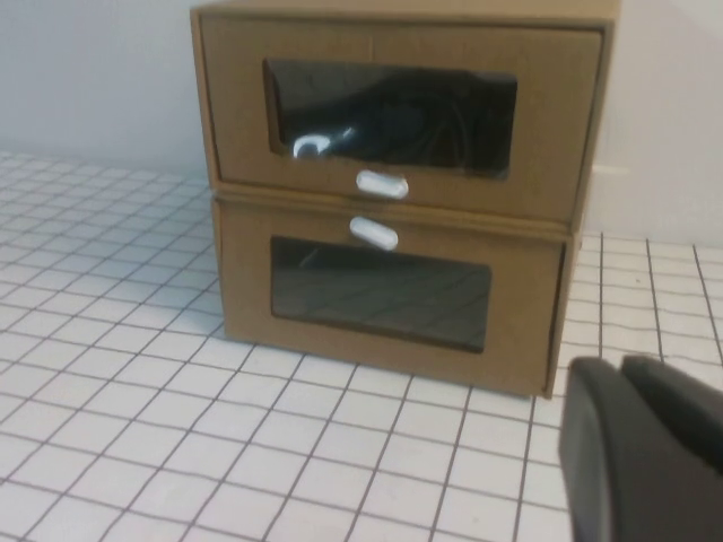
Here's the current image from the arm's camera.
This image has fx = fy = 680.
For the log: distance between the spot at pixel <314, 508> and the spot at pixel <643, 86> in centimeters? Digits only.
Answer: 55.8
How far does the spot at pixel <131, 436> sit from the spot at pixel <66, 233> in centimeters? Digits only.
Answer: 42.5
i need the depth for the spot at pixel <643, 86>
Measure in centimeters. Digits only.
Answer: 72.3
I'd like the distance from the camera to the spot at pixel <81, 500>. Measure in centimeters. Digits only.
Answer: 45.0
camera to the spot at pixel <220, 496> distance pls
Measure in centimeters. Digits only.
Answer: 45.1
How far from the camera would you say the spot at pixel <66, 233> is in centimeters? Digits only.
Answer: 84.4
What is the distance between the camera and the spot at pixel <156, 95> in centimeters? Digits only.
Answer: 98.6
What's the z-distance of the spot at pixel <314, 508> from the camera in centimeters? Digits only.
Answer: 43.9
